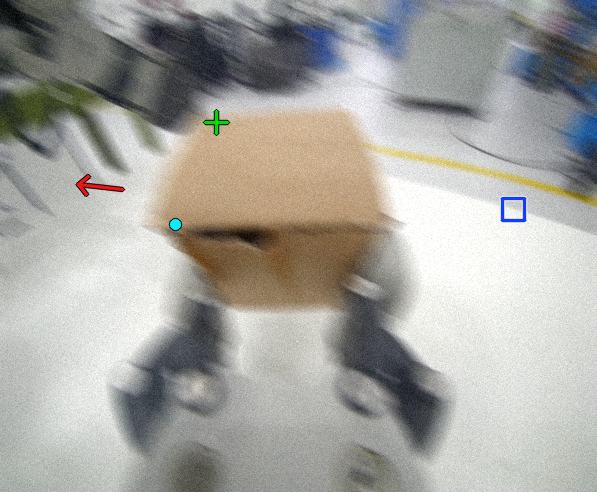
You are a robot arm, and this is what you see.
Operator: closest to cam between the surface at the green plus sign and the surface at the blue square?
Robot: surface at the green plus sign
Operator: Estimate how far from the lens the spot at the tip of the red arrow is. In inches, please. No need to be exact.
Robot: 61
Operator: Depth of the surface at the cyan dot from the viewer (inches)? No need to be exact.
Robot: 3
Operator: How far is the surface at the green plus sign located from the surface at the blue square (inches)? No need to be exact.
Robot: 15
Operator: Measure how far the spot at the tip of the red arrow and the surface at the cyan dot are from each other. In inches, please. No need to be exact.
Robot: 83
